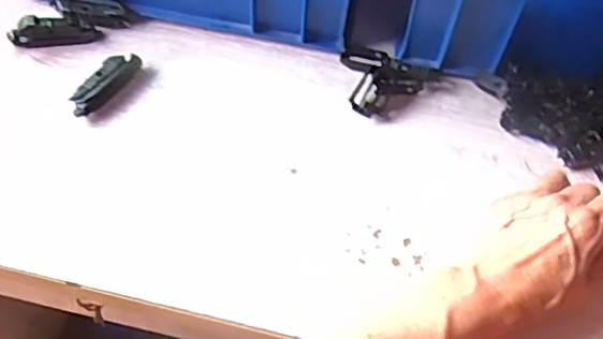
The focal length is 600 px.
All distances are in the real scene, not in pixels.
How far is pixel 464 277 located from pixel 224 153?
23.0cm

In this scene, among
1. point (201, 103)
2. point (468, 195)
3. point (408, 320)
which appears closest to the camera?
point (408, 320)

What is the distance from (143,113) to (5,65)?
136 millimetres

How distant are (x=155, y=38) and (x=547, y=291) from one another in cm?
41.4

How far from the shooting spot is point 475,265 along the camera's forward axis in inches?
16.14

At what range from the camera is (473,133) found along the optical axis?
1.764ft

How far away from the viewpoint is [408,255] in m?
0.46

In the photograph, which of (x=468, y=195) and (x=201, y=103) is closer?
(x=468, y=195)

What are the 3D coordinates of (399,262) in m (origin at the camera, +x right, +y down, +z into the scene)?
(0.075, 0.071, 0.457)

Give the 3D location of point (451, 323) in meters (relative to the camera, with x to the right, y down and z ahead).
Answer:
(0.091, 0.094, 0.365)

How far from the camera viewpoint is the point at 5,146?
0.49 m

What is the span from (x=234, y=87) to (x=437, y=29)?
0.631ft

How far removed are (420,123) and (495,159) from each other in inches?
2.83

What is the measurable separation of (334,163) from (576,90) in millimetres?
222

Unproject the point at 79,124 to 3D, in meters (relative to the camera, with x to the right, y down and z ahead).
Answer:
(-0.191, -0.038, 0.516)

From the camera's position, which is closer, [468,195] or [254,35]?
[468,195]

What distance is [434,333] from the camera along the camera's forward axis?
36.0 cm

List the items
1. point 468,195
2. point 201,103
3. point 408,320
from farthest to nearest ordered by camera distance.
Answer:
1. point 201,103
2. point 468,195
3. point 408,320

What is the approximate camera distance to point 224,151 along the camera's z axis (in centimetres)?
52.3

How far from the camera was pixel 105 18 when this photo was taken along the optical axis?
22.66 inches

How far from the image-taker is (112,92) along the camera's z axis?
52.8 cm

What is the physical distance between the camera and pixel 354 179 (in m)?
0.49

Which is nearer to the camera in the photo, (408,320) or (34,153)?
(408,320)
